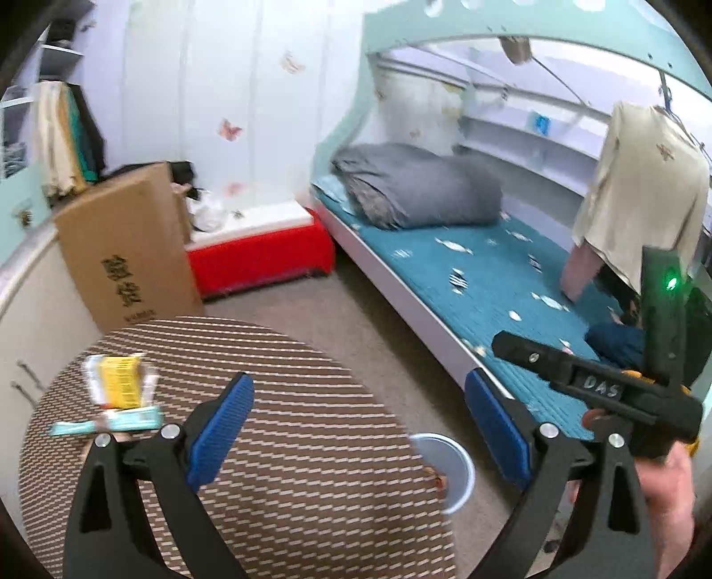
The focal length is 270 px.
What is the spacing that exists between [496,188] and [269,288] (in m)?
1.42

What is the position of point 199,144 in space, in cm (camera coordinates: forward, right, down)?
(110.8, -84.6, -81.3)

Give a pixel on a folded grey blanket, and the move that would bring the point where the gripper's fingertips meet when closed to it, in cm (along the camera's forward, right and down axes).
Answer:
(414, 187), offset (103.7, 25.9, -53.7)

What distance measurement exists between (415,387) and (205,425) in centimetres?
108.9

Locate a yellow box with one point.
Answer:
[119, 382]

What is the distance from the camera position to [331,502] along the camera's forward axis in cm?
18.2

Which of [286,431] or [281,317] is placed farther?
[281,317]

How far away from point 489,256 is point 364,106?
114.3 cm

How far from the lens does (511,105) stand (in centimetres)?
125.5

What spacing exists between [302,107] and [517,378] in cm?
160.5

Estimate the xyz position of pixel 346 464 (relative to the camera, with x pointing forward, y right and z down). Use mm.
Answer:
(211, -11, 150)

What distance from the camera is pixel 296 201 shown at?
157.8 cm

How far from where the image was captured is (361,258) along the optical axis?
1226mm

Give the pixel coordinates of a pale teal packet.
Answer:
(107,426)

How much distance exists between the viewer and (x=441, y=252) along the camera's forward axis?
3.615ft

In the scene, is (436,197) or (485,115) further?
(485,115)

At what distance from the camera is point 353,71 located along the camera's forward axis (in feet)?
3.94

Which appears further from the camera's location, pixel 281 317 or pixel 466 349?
pixel 281 317

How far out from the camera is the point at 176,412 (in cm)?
22.6

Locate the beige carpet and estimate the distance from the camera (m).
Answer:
(370,330), 1.316 m

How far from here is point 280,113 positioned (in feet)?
3.99
